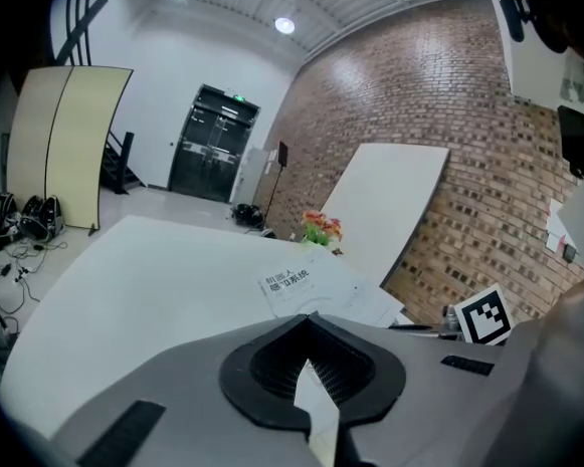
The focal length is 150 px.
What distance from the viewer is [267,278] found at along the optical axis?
0.35 meters

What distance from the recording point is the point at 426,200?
777mm

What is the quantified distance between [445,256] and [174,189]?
19.110 feet

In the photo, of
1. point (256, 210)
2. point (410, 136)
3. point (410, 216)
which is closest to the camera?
point (410, 216)

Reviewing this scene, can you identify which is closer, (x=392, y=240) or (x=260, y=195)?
(x=392, y=240)

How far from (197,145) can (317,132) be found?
3.69 metres

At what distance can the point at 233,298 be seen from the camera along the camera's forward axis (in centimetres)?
27.1

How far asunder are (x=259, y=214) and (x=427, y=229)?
312.1cm

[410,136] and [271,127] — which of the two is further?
[271,127]

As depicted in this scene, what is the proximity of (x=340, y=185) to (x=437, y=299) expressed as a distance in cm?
129.2

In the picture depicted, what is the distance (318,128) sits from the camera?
2.24 m

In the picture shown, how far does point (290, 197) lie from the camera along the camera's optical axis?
2566mm

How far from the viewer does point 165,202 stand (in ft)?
9.89

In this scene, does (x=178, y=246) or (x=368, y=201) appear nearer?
(x=178, y=246)

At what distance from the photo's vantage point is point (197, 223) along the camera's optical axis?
267.1cm

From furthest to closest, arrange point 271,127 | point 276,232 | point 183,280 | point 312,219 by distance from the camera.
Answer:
point 271,127, point 276,232, point 312,219, point 183,280

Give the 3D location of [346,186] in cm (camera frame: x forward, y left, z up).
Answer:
(138.3, -51.7, 46.1)

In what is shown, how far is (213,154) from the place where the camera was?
4.15m

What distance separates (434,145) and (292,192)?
6.776ft

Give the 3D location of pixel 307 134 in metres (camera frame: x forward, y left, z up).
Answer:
(2.497, -0.247, 1.815)

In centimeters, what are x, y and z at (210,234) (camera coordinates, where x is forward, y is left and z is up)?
(49.4, 27.9, -0.2)

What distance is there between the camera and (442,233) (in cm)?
77.4

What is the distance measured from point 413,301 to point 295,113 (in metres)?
4.16
